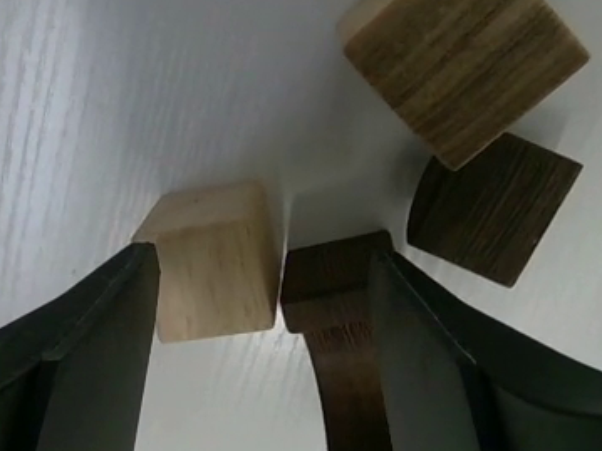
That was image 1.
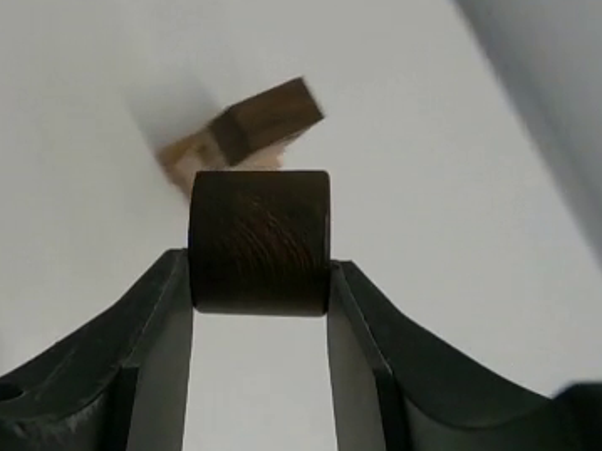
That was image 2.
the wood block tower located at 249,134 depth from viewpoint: 0.367 m
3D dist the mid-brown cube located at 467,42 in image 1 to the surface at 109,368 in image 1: 0.081 m
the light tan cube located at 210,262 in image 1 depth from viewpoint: 0.153 m
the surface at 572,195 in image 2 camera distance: 0.699 m
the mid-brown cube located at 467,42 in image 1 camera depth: 0.108 m
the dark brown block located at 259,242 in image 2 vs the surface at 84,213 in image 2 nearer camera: the dark brown block located at 259,242 in image 2
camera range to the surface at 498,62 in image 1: 0.109 m
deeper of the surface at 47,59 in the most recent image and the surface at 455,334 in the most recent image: the surface at 455,334 in the most recent image
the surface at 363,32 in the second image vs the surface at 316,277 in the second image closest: the surface at 316,277 in the second image
